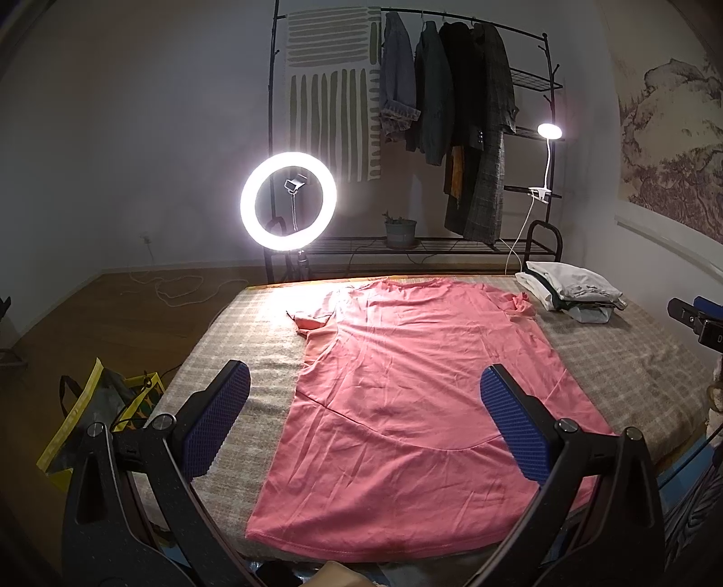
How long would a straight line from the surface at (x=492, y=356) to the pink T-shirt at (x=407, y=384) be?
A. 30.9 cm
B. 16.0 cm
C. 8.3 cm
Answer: B
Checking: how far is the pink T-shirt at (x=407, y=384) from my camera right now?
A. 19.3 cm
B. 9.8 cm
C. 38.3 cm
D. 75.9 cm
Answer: C
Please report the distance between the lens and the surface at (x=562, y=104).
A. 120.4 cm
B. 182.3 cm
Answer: A
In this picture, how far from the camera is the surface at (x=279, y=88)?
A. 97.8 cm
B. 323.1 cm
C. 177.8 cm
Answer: A
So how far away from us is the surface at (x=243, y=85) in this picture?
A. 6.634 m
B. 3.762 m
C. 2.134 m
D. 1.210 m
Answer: D
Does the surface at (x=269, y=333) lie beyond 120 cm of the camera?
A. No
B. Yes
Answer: A
